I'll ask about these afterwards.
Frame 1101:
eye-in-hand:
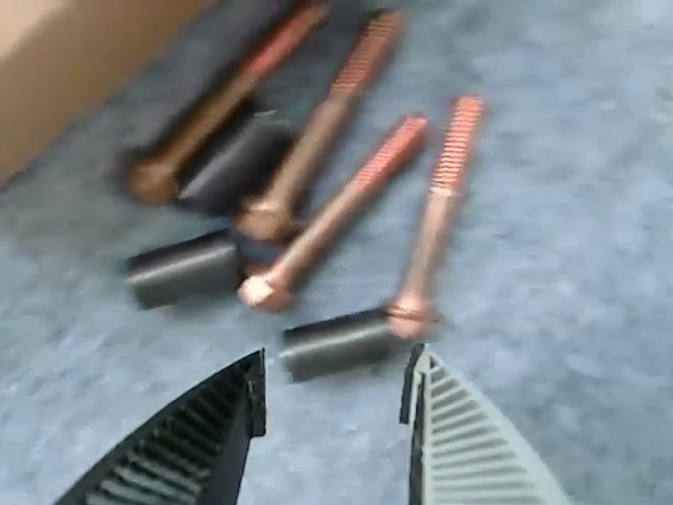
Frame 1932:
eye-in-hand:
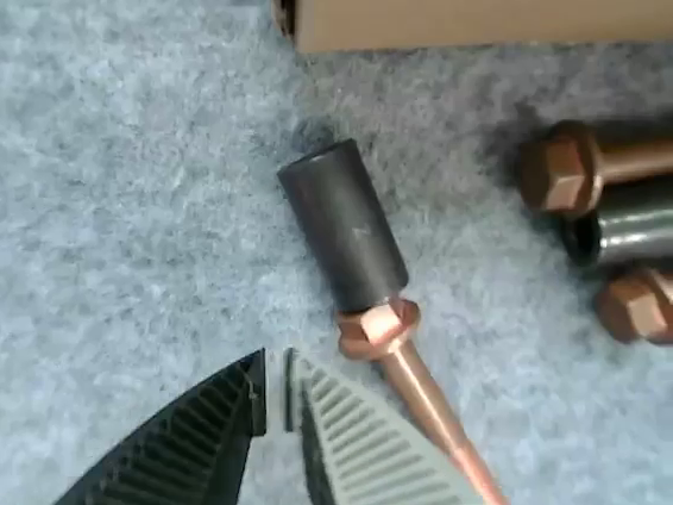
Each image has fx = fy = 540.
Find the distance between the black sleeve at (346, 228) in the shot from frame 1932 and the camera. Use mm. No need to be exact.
It's about 114 millimeters away.
